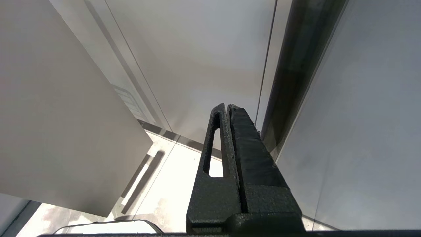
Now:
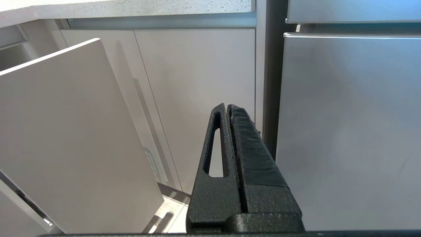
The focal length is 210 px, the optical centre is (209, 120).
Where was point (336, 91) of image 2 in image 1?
out of view
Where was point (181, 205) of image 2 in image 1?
[172, 143]
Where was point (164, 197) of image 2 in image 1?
[153, 136]
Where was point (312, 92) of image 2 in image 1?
[397, 60]
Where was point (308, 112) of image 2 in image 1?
[370, 89]
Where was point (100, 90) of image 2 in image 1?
[23, 23]
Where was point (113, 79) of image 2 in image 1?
[43, 0]
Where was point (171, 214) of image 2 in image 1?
[162, 153]
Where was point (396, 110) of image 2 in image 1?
out of view
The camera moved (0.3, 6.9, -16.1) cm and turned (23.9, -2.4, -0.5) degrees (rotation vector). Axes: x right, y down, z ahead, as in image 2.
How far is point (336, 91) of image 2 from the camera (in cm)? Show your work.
Same point in image 1: out of view, so can't triangulate
Depth ~ 31.4 cm
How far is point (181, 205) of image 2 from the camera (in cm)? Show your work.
Same point in image 1: (172, 143)
Lens distortion: small
Without the rotation = (172, 143) rotated by (-23.9, 2.4, 0.5) degrees = (176, 241)
Shift in y = 241 - 205 = 36 px
Pixels from centre = 241 - 120 = 121 px
Depth = (focal length * move down - pixels from centre * move ahead) / shift = (210 * 6.9 - 121 * (-16.1)) / 36 = (1449 - (-1948.1)) / 36 = 3397.1 / 36 = 94.4 cm
